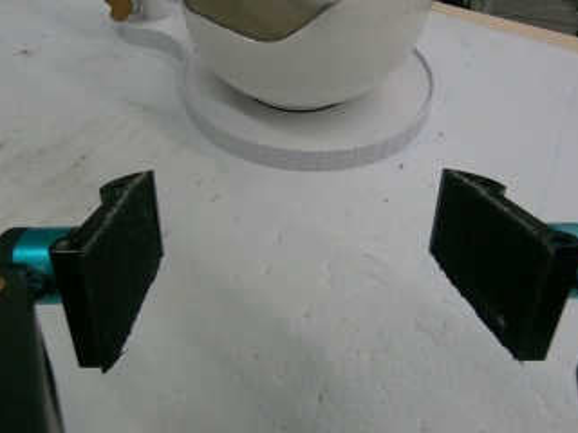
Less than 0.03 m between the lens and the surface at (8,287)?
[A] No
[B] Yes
A

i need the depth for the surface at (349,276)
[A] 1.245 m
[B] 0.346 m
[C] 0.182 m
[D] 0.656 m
C

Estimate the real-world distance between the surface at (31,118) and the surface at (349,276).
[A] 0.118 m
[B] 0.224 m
B

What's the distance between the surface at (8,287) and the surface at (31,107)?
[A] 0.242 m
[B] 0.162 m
A

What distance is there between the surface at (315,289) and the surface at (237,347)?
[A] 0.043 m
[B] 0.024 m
A

